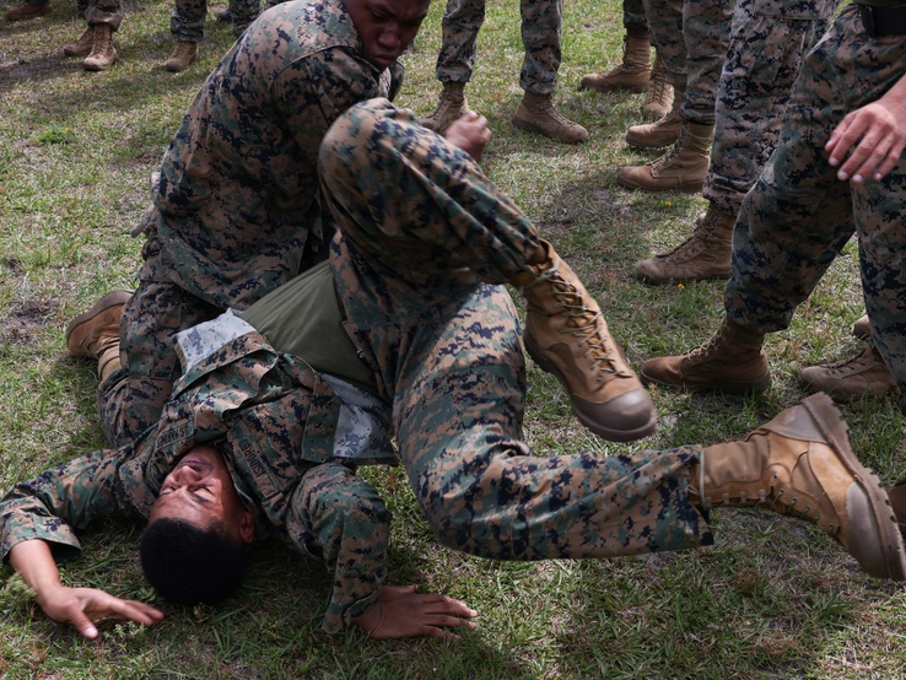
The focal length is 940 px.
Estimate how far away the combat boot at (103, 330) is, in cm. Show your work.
Endpoints: (116, 290), (100, 381)
Physical span: about 37.5 cm
Span in pixels = sqrt((116 - 100)^2 + (381 - 290)^2) = 92 px
Depth = focal length * physical span / span in pixels = 940 * 37.5 / 92 = 383.2 cm
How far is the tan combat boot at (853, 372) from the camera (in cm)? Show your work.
Endpoints: (802, 388), (881, 357)
Physical span: about 30.2 cm
Span in pixels = sqrt((881 - 802)^2 + (388 - 357)^2) = 85 px
Depth = focal length * physical span / span in pixels = 940 * 30.2 / 85 = 334.0 cm
